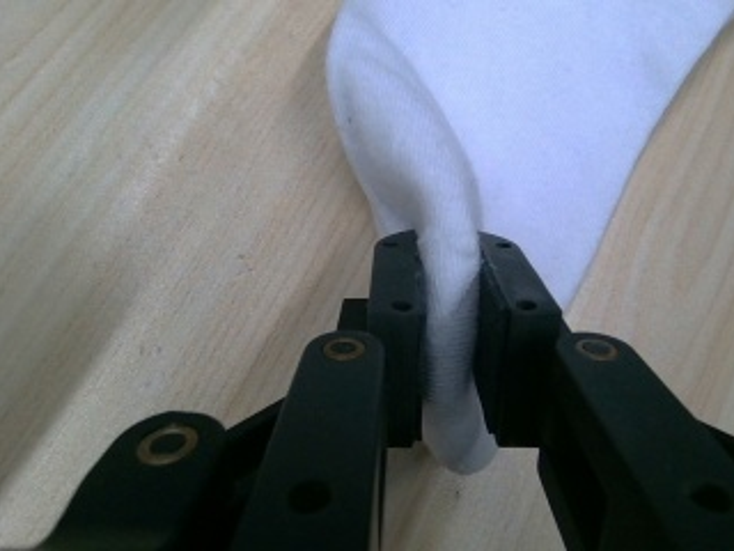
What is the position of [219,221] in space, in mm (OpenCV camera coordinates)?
(-33, -12, 114)

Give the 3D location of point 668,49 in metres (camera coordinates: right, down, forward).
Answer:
(0.084, -0.063, 0.131)

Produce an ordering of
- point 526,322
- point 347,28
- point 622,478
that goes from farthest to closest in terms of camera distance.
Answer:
1. point 347,28
2. point 526,322
3. point 622,478

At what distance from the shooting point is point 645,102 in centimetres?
12.7

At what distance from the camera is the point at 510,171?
0.115 m

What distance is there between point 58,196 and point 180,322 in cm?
3.8

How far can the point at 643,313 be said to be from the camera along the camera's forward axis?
121 mm

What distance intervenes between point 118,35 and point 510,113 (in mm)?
93

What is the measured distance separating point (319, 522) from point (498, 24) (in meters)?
0.120

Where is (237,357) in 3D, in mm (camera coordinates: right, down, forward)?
(-27, 17, 109)

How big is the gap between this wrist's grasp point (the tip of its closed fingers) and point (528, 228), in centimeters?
2.3

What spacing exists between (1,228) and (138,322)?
34 millimetres

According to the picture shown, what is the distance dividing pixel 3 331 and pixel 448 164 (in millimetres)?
94

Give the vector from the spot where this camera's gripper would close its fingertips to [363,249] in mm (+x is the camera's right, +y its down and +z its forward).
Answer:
(-20, -8, 6)

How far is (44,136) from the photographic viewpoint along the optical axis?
113mm

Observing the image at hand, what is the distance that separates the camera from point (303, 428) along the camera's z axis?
0.054 meters

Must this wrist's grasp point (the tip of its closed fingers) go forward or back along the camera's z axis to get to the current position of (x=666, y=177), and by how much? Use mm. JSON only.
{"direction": "forward", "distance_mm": 19}

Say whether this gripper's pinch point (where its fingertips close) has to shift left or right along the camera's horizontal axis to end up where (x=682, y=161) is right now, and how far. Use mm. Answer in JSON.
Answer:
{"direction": "right", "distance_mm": 69}

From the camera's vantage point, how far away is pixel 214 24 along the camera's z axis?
123 millimetres

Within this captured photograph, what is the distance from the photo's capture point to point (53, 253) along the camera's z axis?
10.9cm

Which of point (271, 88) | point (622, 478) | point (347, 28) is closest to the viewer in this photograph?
point (622, 478)

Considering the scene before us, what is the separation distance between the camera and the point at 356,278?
115 millimetres

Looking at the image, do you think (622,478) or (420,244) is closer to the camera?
(622,478)

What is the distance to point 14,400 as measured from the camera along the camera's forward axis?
10.3cm

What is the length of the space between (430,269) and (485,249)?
0.46 inches

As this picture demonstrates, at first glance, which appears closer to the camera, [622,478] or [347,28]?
[622,478]

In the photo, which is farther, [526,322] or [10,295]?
[10,295]
